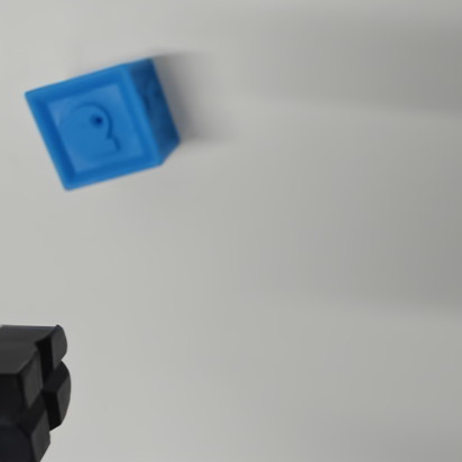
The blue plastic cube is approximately 2.7 in in width.
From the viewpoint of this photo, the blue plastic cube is 11.5 in away.
